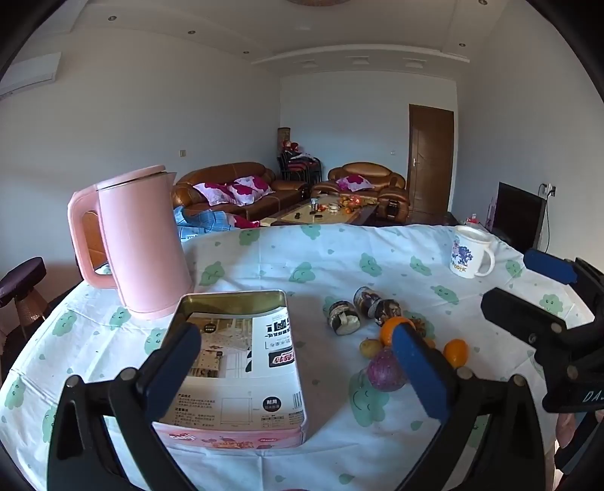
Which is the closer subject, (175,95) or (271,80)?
(175,95)

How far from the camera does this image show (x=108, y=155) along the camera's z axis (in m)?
1.588

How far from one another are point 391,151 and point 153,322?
14.572ft

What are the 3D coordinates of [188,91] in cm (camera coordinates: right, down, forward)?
(-141.3, -219.7, 220.4)

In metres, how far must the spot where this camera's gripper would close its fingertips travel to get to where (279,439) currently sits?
0.113

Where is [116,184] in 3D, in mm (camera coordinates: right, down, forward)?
(-242, -100, 230)

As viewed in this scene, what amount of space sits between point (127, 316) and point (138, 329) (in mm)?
52

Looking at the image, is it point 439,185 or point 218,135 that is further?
point 439,185

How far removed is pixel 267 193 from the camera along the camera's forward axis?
3121 millimetres

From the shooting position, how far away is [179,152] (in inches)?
94.95

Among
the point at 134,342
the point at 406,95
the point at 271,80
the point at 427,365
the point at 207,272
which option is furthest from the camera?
the point at 271,80

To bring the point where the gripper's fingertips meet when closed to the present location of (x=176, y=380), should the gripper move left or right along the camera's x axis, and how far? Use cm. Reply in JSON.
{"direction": "left", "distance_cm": 4.8}

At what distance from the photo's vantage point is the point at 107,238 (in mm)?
260

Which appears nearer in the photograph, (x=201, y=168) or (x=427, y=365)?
(x=427, y=365)

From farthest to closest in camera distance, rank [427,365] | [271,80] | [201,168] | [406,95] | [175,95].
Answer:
[271,80]
[406,95]
[201,168]
[175,95]
[427,365]

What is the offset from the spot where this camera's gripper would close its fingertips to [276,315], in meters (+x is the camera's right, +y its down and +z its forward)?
(-0.027, 0.046, 0.189)

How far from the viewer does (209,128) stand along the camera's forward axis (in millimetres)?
2744

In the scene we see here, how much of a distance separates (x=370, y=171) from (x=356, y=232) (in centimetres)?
362.8

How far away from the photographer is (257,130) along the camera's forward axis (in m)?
3.695

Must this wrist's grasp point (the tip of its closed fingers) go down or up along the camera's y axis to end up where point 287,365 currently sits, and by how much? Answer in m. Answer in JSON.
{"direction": "down", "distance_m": 0.089}

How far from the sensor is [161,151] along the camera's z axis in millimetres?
2172

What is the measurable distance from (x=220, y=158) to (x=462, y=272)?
340.8 cm

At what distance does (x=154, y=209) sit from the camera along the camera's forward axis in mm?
283

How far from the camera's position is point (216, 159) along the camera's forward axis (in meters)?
3.005

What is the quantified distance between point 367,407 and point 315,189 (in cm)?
354.2

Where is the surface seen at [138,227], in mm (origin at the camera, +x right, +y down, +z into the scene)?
(-222, -44, 271)

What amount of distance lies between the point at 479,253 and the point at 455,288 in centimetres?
9.8
